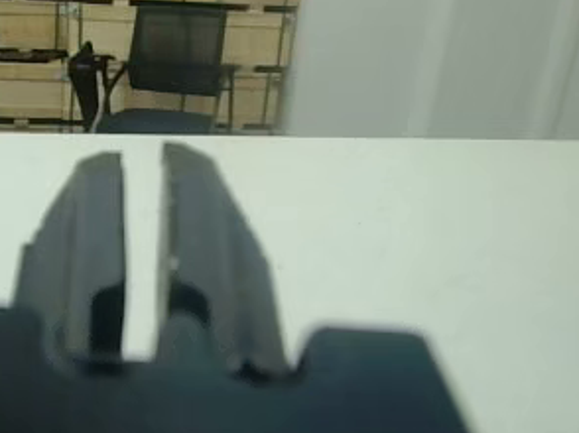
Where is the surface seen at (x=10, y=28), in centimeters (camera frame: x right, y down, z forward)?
(-121.4, -84.5, 237.1)

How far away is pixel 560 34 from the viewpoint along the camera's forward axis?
2.656 metres

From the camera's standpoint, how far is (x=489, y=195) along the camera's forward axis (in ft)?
1.857

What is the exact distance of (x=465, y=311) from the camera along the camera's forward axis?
343 mm

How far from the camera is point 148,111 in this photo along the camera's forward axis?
2.505 meters

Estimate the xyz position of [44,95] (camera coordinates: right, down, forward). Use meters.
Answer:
(-1.105, -0.563, 2.494)

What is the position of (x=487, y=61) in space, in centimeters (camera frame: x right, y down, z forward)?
(78.0, -63.4, 265.1)

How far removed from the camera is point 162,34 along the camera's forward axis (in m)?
2.332

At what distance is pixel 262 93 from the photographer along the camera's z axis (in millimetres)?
2729

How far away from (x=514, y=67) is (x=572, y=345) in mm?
2560

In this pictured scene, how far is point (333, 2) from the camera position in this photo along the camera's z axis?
251.0cm

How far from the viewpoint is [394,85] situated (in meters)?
2.654

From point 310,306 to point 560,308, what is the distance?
5.47 inches

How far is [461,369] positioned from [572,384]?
44mm

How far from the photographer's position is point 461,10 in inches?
100.70

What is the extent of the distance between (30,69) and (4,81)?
13.1cm

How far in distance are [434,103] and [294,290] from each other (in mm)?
2473
